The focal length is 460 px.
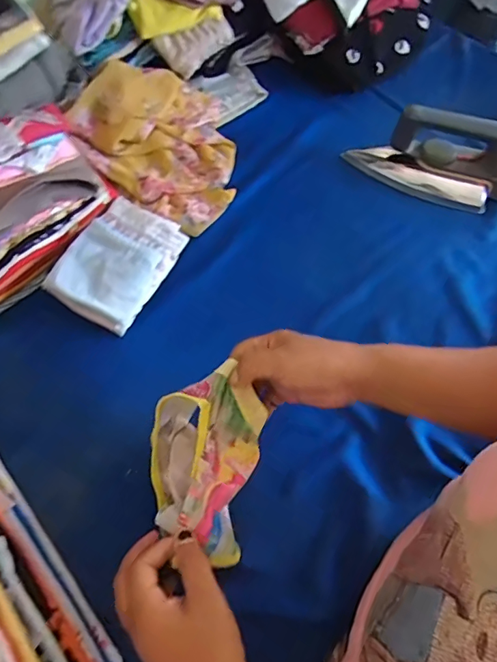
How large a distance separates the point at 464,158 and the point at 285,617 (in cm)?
59.4

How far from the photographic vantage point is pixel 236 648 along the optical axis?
317mm

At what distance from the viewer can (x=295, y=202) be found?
639 mm

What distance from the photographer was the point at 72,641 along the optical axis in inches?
14.99

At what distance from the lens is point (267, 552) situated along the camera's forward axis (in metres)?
0.423

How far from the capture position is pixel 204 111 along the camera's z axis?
68.6 centimetres

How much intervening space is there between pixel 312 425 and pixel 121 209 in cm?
35.7

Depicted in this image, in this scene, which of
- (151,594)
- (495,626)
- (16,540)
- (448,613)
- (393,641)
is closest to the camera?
(495,626)

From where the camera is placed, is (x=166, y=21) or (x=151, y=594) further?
(x=166, y=21)

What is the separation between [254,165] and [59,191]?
0.875ft

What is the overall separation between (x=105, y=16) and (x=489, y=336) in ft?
2.120

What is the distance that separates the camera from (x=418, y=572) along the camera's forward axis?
28.1 centimetres

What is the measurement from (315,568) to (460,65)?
2.629 ft

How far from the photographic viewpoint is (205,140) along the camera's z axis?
26.20 inches

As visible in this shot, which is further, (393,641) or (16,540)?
(16,540)

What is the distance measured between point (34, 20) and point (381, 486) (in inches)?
21.32

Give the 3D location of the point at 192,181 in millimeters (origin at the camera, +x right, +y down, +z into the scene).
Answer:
(-78, -205, 640)

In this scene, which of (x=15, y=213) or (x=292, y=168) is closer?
(x=15, y=213)

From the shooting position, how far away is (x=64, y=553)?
0.457 m

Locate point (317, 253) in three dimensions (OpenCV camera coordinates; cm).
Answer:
(9.3, -10.5, 63.2)

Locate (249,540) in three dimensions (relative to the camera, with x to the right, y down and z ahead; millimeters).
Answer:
(1, 192, 425)

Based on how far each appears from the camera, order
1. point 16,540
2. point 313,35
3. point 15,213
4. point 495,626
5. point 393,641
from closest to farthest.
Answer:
point 495,626
point 393,641
point 16,540
point 15,213
point 313,35

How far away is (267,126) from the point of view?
27.35 inches
